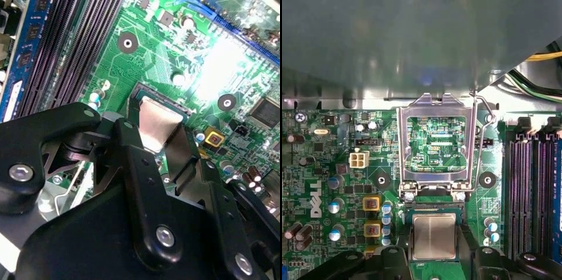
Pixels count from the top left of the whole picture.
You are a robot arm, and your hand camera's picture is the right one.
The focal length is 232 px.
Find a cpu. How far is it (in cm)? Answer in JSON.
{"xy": [434, 236], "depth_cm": 15.7}
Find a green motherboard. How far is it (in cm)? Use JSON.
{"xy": [323, 169], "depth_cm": 16.3}
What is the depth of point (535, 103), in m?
0.17
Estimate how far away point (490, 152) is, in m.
0.17
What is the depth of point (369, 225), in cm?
15.7
